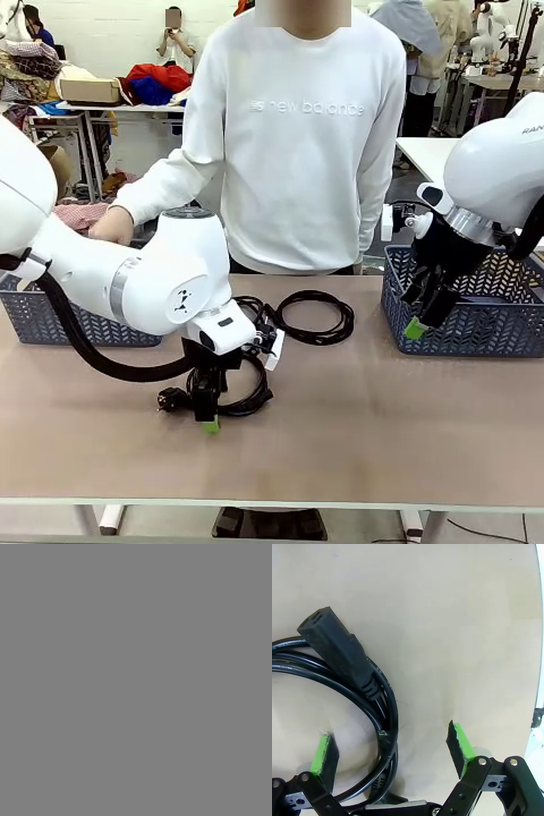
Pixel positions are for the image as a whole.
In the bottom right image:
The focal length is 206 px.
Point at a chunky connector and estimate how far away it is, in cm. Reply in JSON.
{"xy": [336, 648], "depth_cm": 9.4}
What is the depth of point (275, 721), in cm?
13.2
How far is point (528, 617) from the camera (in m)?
0.138
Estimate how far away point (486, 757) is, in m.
0.100
